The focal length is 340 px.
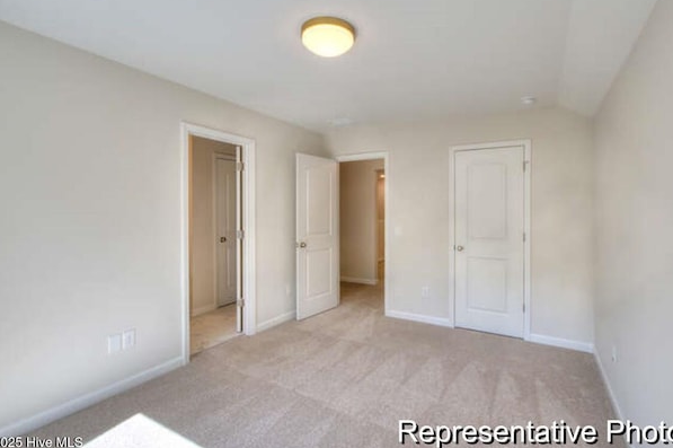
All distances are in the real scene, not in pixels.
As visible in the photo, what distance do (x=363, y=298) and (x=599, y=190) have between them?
3394 millimetres

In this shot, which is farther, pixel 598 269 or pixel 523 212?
pixel 523 212

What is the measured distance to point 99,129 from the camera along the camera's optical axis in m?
2.42

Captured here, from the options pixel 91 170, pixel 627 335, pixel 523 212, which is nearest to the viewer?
pixel 627 335

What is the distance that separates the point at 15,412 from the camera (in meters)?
2.05

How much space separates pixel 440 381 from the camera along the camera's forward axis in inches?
105

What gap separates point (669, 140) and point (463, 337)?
275 centimetres

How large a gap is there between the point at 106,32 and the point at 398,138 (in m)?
3.07

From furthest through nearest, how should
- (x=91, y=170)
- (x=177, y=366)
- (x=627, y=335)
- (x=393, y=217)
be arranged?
(x=393, y=217), (x=177, y=366), (x=91, y=170), (x=627, y=335)

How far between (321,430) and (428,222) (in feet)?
8.77

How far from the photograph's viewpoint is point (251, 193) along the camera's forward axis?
3.69 meters

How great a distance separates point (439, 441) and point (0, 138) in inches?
123

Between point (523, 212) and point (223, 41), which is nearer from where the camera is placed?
point (223, 41)

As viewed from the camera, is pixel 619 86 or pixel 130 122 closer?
pixel 619 86

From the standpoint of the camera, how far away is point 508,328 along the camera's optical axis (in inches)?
144

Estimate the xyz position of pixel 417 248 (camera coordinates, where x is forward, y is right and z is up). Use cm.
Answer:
(416, 101, -31)

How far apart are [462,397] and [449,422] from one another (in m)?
0.34

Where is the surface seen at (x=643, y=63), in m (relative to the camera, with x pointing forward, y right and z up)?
(1.71, 1.57, 0.82)

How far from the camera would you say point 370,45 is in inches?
87.9

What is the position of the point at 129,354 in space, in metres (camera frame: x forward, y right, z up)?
(2.61, -1.60, -1.01)

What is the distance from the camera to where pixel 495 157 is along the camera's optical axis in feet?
12.1

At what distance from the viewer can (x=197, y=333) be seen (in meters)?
3.77

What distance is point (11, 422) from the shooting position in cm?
204
